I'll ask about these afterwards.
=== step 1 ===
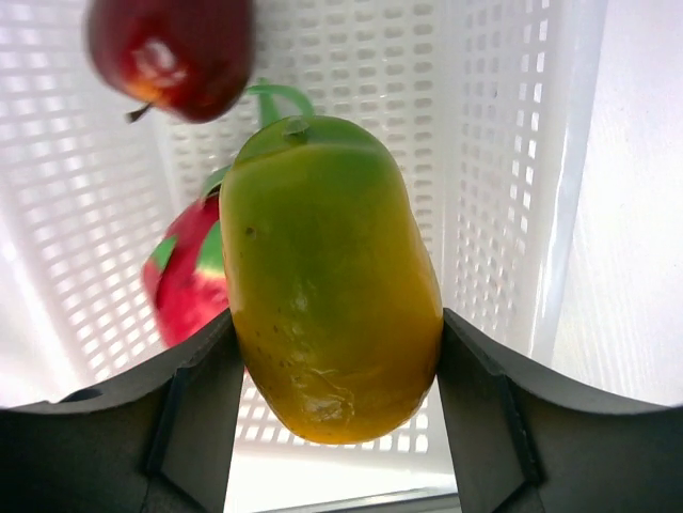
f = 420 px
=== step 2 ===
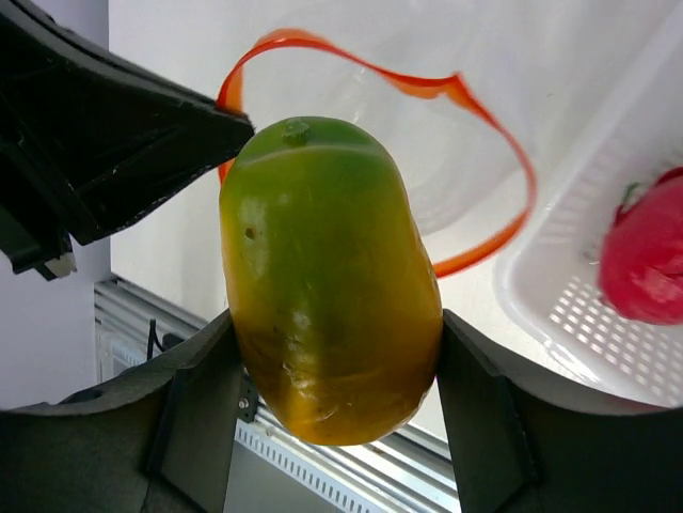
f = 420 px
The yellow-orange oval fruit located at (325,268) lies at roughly 4.0 in from the camera.
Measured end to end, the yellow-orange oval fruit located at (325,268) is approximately 3.7 in.
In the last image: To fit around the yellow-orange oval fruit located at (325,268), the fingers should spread 2.3 in.
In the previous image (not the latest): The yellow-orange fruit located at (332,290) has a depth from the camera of 4.2 in.
